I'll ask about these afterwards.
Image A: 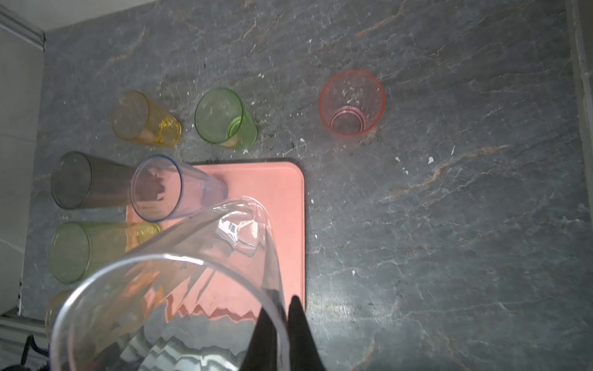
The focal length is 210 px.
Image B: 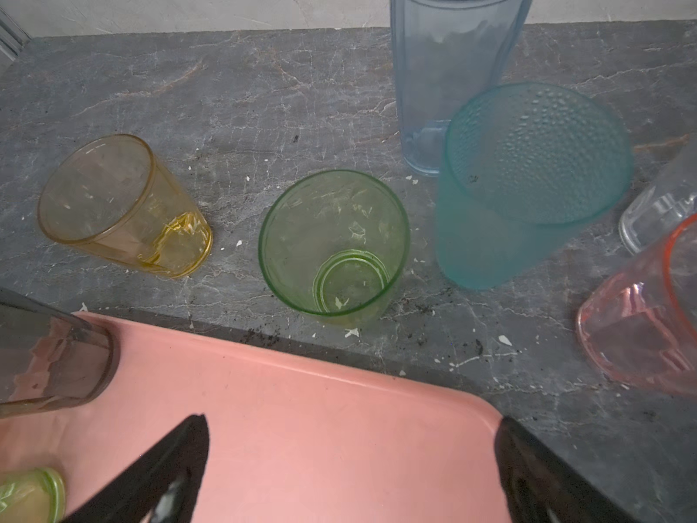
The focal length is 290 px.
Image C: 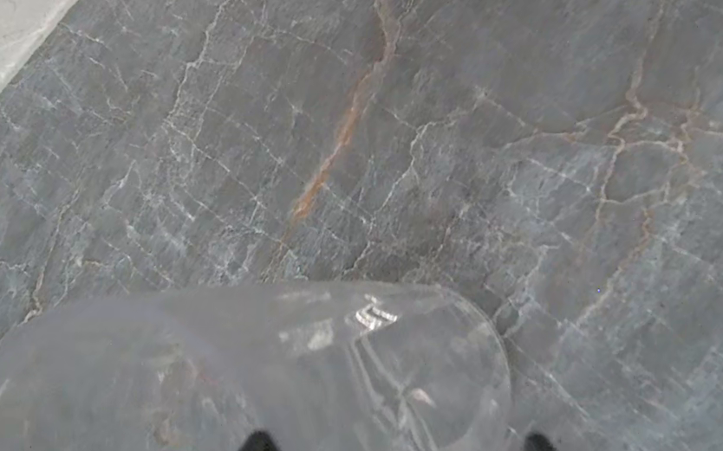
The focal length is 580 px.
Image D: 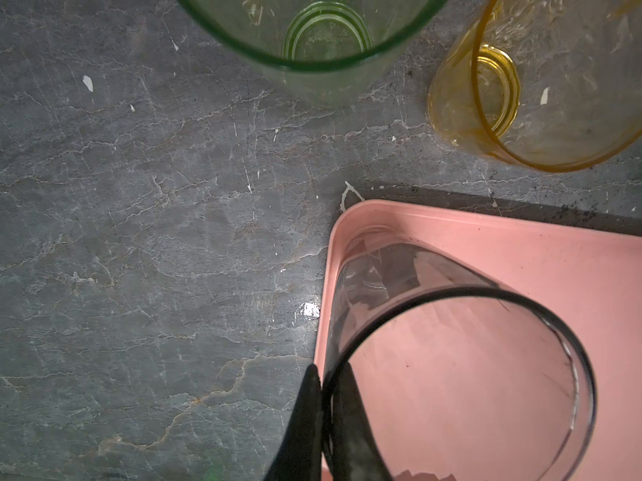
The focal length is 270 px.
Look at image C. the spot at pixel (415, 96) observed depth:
21.9 centimeters
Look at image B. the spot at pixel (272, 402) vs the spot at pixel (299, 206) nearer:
the spot at pixel (299, 206)
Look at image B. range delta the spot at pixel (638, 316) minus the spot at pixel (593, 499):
7.9 centimeters
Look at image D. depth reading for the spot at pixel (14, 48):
19.5 centimeters
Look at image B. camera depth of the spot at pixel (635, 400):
18.8 centimeters
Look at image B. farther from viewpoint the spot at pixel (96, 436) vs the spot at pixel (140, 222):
the spot at pixel (96, 436)
